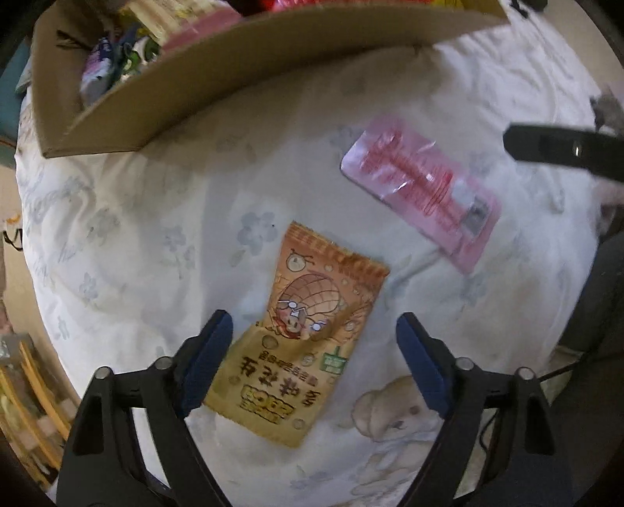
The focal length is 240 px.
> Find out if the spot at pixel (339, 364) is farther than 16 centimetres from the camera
no
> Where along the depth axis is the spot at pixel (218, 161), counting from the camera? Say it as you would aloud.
twelve centimetres
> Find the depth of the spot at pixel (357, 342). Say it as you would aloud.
twelve centimetres
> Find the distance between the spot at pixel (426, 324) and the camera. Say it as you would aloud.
twelve centimetres
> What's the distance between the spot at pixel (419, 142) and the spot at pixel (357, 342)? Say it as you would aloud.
twelve centimetres
